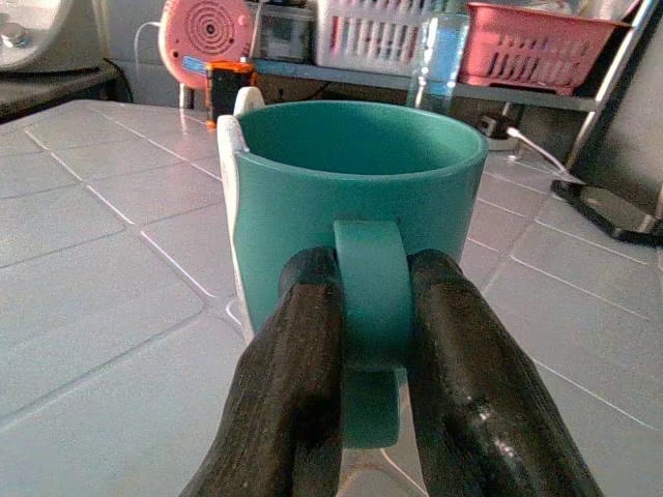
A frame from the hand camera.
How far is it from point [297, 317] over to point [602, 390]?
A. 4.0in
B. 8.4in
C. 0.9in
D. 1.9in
B. 8.4in
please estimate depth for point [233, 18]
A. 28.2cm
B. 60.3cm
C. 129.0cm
B. 60.3cm
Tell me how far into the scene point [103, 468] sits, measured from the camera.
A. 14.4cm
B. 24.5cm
A. 14.4cm
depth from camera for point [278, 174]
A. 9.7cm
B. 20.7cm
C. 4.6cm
A. 9.7cm
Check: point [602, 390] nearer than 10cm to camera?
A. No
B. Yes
A. No
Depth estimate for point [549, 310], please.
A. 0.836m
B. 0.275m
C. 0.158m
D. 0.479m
B. 0.275m
